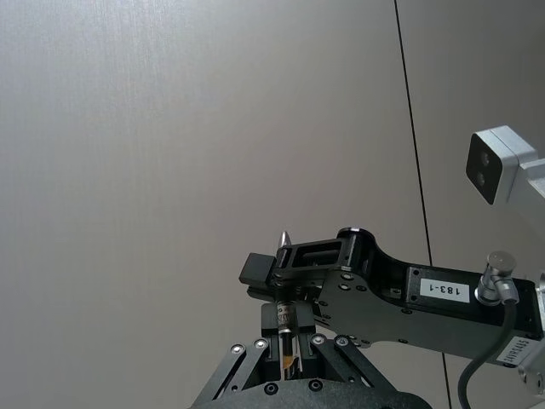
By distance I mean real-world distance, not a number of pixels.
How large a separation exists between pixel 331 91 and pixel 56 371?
0.448 metres

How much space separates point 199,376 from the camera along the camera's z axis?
36.3cm

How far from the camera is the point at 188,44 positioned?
15.70 inches

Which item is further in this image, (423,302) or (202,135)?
(202,135)

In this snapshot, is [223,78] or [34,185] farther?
[223,78]

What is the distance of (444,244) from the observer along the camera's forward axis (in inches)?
19.93

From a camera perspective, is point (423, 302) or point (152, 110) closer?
point (423, 302)

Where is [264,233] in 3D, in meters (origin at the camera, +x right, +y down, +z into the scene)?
(-0.011, 0.041, 0.407)

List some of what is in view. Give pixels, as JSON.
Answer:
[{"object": "slim pen", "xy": [285, 327]}]

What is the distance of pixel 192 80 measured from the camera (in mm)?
396

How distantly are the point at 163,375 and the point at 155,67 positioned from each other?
338 millimetres

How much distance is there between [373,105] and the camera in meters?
0.482

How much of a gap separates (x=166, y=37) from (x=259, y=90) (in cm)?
12.4

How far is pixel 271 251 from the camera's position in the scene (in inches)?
16.03

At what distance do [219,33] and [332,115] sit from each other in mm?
179

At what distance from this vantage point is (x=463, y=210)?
0.525 m

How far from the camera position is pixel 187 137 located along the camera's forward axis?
1.269 ft

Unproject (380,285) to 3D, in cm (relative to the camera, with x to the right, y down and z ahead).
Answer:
(5.0, 4.1, 15.7)
